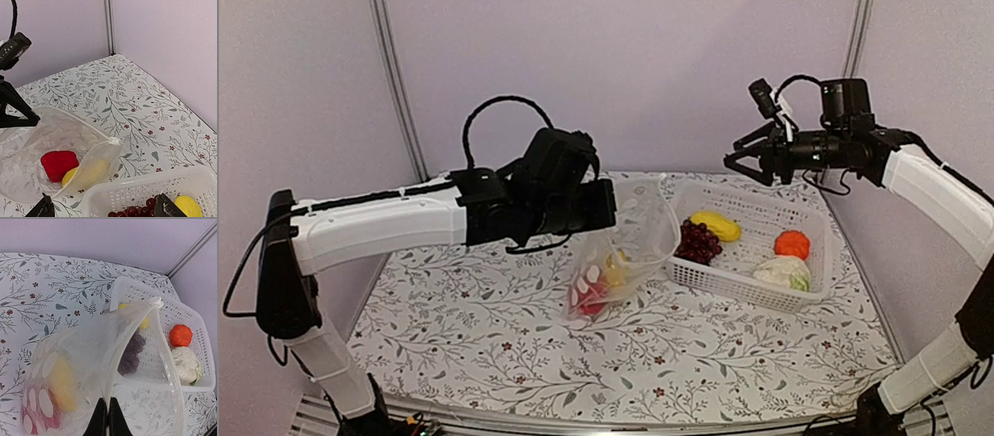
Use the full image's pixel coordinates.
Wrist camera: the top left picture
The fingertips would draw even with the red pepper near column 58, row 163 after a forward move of 24.9 cm.
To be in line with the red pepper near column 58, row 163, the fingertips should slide 10.0 cm to the left.
